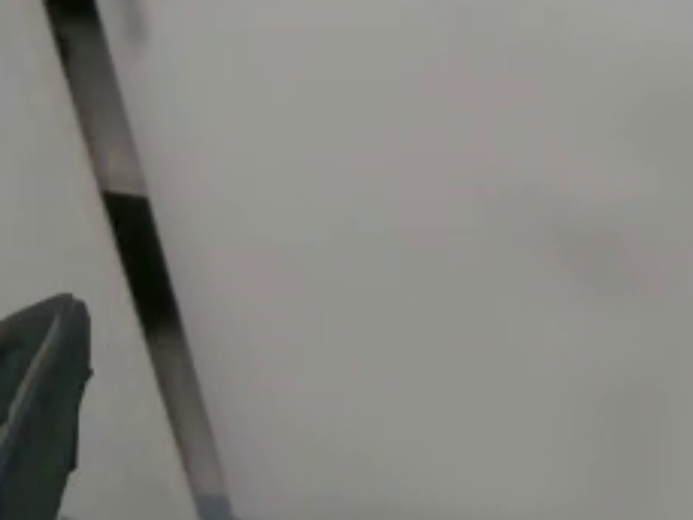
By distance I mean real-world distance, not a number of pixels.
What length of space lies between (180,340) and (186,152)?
163mm

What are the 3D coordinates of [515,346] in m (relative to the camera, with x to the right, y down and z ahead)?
(0.101, 0.052, 0.590)

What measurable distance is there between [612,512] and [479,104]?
309mm

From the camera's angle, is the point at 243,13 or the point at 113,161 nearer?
the point at 243,13

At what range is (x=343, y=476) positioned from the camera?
0.721 metres

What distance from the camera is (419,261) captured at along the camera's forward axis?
576 millimetres

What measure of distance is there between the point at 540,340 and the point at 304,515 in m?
0.283

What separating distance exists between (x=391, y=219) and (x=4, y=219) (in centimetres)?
27.4

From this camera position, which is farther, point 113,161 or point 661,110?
point 113,161

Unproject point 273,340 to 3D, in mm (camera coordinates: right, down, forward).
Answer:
(-48, 53, 655)

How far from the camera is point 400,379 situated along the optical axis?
2.094 ft

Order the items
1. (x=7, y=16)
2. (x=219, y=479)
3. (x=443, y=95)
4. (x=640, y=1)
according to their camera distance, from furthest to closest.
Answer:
1. (x=219, y=479)
2. (x=7, y=16)
3. (x=443, y=95)
4. (x=640, y=1)

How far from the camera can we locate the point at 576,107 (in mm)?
486

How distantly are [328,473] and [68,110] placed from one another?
1.022ft

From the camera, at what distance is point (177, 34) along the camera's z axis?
0.537 metres

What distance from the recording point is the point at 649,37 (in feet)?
1.492

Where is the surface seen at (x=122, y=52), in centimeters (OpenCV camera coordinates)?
(-12.1, -11.1, 55.8)

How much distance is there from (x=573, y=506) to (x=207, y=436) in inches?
11.39

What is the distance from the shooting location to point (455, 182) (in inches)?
21.02

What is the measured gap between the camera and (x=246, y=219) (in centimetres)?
60.0

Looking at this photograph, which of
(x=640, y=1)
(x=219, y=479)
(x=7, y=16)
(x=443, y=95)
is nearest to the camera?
(x=640, y=1)

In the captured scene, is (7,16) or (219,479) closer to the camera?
(7,16)

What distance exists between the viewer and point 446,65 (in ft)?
1.627
